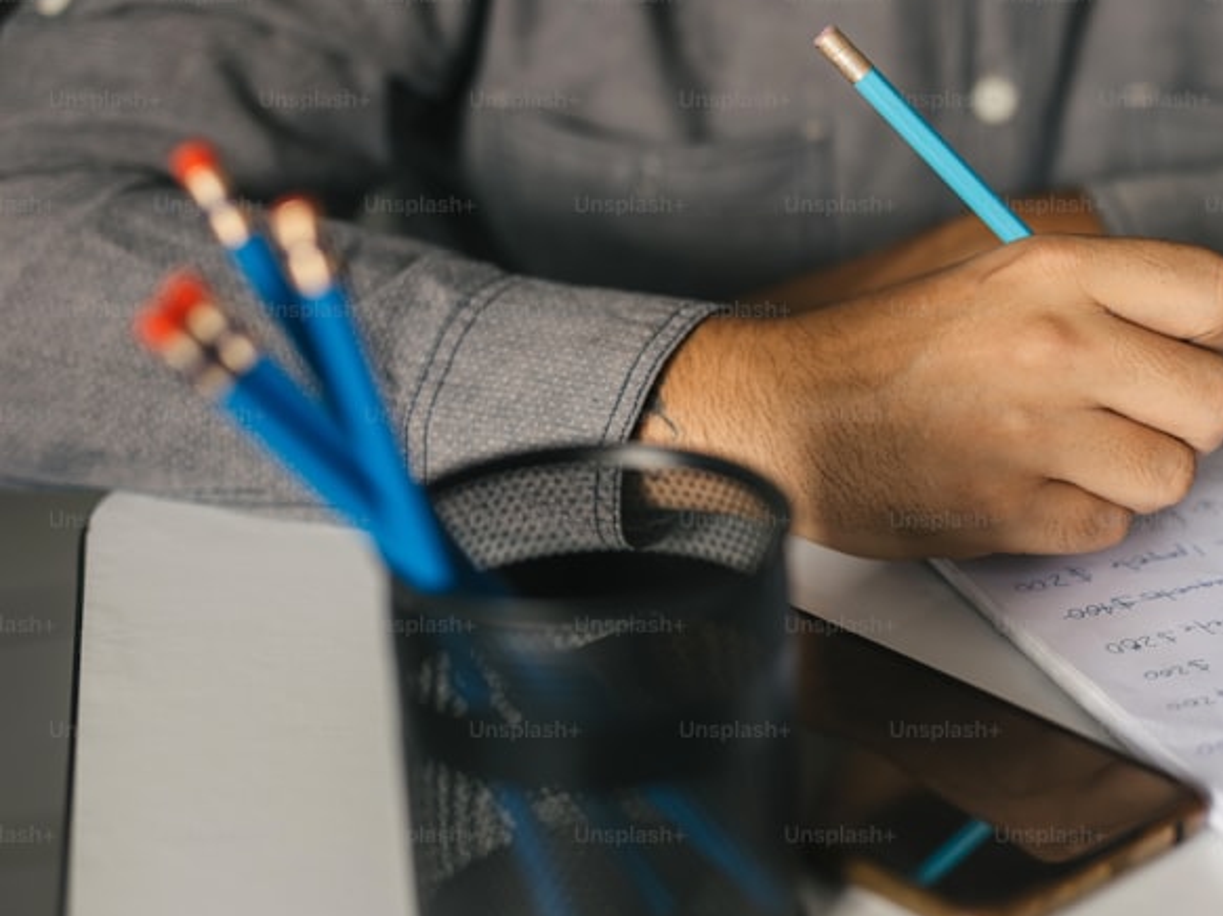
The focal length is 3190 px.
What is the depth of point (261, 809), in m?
0.635
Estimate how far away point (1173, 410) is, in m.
0.717
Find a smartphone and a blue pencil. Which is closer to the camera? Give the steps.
Smartphone: pixel (965, 790), depth: about 63.1 cm
Blue pencil: pixel (339, 488), depth: about 55.0 cm
Depths: 55.0 < 63.1
Answer: blue pencil
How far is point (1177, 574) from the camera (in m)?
0.717
